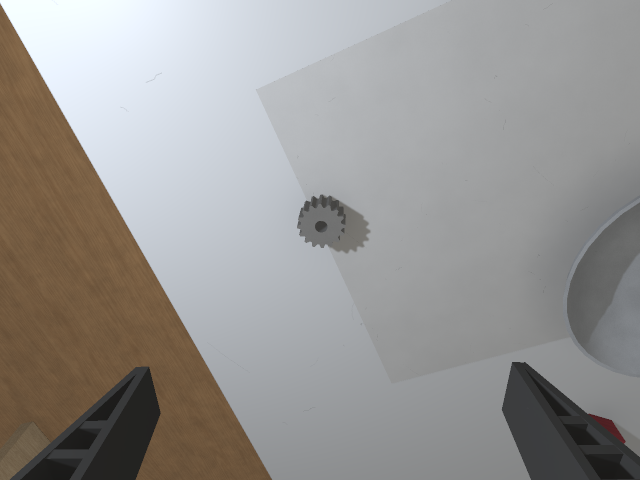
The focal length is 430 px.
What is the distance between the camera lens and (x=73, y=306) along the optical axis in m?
1.404

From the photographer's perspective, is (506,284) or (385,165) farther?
(506,284)

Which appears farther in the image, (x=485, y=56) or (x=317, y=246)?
(x=317, y=246)

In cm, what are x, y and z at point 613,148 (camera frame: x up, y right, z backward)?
(6.7, 21.4, -31.6)

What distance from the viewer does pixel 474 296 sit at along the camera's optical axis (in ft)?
1.243

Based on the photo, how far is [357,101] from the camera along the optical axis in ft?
1.026

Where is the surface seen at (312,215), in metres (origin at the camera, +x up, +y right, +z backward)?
(0.019, -0.006, -0.332)

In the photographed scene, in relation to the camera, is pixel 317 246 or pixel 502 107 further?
pixel 317 246

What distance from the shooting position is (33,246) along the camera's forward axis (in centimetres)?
131.2

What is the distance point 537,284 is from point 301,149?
0.755ft

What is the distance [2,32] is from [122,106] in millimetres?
1031

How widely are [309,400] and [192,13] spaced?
0.363 meters

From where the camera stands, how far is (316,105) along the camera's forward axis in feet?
1.036

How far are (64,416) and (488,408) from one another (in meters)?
1.730

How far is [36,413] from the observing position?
1.643 meters

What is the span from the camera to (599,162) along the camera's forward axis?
32.1 cm

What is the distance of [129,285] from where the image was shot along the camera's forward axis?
1353mm

